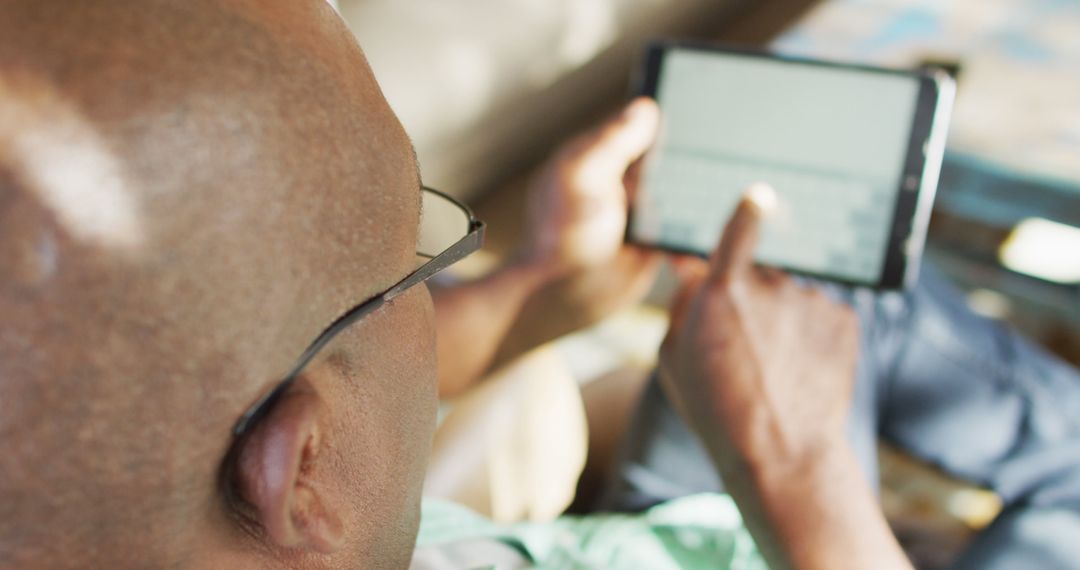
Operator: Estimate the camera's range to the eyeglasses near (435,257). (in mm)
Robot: 382 millimeters
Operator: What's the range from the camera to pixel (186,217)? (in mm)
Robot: 316 millimeters
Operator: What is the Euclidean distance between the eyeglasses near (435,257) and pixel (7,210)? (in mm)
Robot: 134 millimeters
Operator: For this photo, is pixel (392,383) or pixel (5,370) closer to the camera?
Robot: pixel (5,370)
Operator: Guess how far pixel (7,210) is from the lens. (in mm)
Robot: 307 millimeters
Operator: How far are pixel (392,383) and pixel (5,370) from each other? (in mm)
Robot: 121 millimeters
